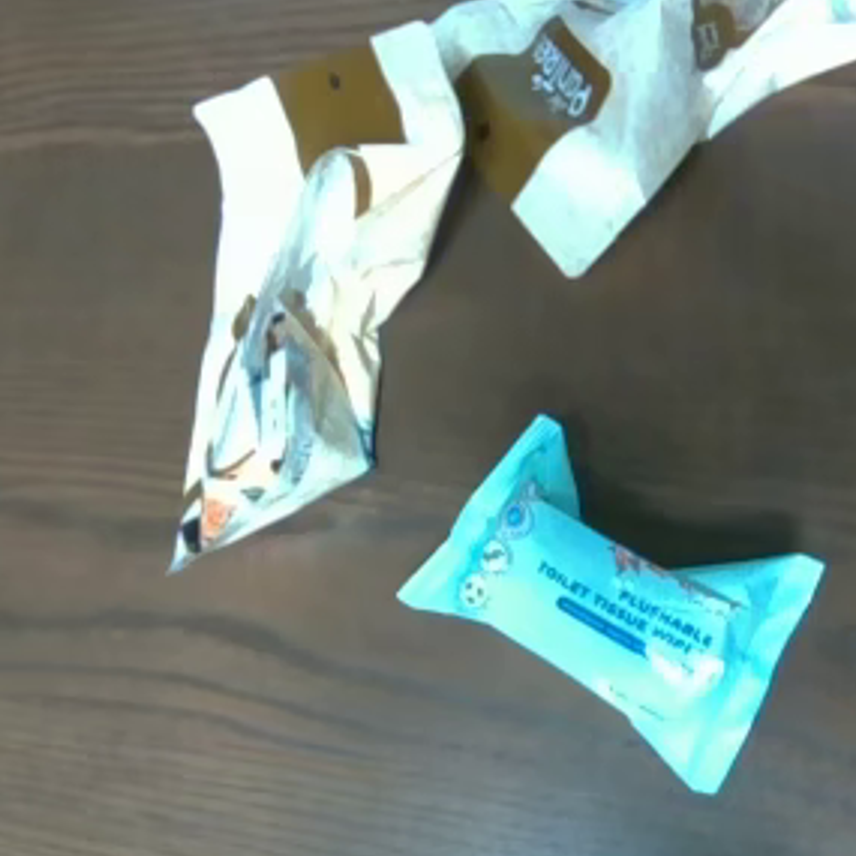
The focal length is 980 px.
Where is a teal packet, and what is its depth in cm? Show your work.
Pixel: (665, 638)
Endpoints: (476, 494), (769, 683)
Span in the image = sqrt((769 - 476)^2 + (683 - 494)^2) = 349 px
Physical span: about 11.7 cm
Depth = focal length * physical span / span in the image = 980 * 11.7 / 349 = 32.9 cm
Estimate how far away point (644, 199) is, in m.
0.36
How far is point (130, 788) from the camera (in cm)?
40.6
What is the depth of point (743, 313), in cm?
37.3
